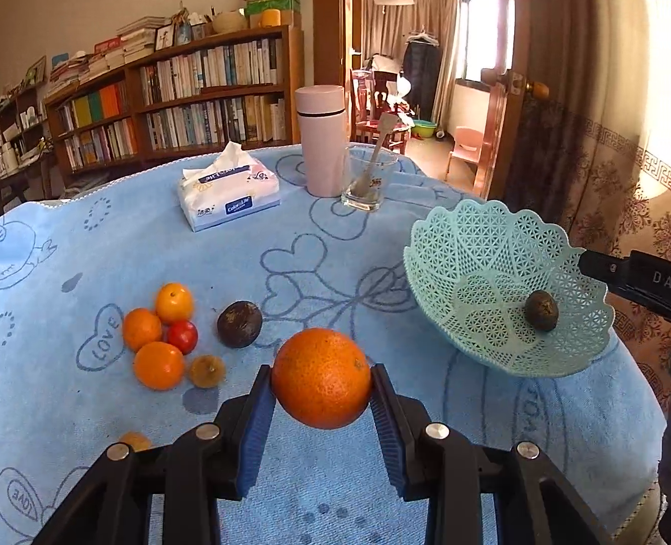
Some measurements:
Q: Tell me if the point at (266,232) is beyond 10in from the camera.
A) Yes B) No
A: A) Yes
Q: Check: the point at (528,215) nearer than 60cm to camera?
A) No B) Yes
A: B) Yes
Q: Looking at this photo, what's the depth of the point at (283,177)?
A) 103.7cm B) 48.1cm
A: B) 48.1cm
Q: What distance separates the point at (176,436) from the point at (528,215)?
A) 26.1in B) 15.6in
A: B) 15.6in
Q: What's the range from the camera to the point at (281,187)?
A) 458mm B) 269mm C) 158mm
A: A) 458mm
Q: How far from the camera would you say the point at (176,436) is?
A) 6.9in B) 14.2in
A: A) 6.9in
